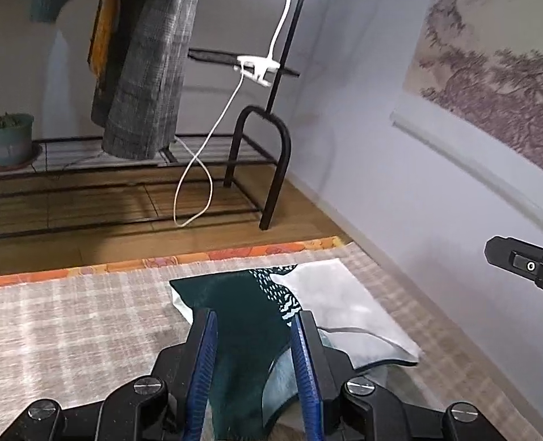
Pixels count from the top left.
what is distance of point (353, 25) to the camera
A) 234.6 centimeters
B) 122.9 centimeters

B

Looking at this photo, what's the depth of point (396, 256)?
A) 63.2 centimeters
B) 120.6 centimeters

B

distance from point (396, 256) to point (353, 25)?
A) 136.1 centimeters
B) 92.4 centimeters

B

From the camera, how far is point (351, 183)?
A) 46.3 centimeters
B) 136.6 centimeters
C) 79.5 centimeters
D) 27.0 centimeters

B

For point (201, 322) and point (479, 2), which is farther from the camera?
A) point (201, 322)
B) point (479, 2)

B

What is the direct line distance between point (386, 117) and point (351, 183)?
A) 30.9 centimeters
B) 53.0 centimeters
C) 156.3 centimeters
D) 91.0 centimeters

A

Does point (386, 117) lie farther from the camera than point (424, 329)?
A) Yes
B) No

A

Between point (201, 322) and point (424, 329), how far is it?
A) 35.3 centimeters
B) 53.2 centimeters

B

